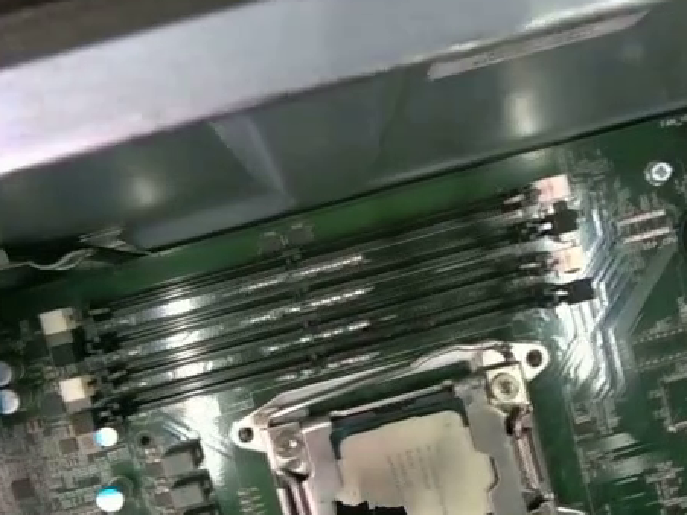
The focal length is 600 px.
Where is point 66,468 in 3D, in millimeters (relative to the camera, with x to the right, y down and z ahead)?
(-90, 68, 189)

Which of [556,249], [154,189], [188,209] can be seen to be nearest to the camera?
[154,189]

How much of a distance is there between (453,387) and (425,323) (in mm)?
22

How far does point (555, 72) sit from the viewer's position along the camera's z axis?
0.107 metres

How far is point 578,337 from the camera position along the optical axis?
192 mm

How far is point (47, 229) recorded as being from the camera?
0.139 metres

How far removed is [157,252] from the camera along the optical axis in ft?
0.626

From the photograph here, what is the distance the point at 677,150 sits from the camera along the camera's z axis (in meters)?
0.193

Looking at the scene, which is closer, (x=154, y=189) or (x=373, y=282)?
(x=154, y=189)

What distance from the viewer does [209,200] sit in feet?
0.498

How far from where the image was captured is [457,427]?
18.3 centimetres

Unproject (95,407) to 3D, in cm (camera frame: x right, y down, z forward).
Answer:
(-7.4, 4.4, 17.4)

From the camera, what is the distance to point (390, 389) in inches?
7.37

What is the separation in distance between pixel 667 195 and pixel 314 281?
11.5 centimetres

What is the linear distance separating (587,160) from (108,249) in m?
0.151

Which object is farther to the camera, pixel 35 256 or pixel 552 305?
pixel 552 305

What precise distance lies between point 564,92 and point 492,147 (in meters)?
0.050

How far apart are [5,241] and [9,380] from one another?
63 mm

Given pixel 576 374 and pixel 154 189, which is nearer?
pixel 154 189

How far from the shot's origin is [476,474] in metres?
0.183

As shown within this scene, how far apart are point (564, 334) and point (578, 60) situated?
11.1 cm

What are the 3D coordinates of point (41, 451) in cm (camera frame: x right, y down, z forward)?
(-9.8, 6.3, 18.9)

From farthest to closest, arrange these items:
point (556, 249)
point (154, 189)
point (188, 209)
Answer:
point (556, 249) → point (188, 209) → point (154, 189)
